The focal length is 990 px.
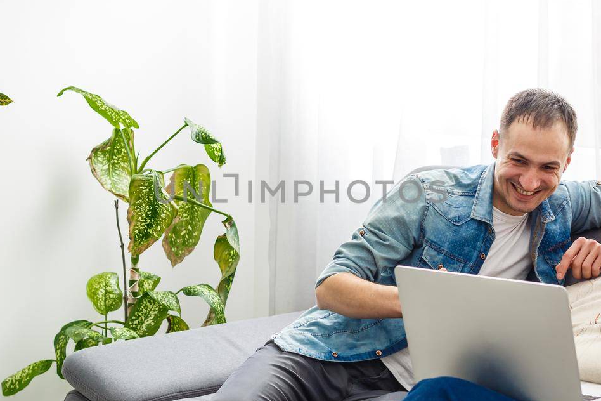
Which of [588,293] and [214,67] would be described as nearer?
[588,293]

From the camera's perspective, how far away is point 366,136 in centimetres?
319

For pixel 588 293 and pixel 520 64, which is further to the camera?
pixel 520 64

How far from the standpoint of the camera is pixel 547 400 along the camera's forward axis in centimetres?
169

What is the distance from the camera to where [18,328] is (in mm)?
3087

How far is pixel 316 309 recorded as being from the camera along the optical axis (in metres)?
2.38

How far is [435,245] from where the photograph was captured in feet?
7.51

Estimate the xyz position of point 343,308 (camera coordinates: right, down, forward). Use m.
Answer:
(0.09, 0.24, 2.20)

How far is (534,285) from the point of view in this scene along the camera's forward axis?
1.56 m

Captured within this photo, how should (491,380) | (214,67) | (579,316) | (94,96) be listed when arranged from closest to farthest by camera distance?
(491,380), (579,316), (94,96), (214,67)

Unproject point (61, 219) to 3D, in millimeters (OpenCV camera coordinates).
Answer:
(-757, 61, 3152)

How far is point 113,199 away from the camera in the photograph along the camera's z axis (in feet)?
10.7

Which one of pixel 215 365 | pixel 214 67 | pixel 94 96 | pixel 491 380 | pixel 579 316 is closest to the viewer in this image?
pixel 491 380

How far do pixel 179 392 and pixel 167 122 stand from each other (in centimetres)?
126

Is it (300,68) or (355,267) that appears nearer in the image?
(355,267)

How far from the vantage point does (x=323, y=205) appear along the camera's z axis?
3313 mm

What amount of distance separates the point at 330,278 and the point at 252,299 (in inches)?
59.7

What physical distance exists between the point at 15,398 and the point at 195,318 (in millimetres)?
724

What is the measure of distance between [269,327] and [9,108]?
1.04 meters

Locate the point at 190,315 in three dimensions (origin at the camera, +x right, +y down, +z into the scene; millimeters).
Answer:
(-395, 410, 3569)

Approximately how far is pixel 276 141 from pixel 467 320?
6.13 ft

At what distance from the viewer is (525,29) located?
105 inches

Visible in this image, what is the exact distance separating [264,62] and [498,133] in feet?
4.59
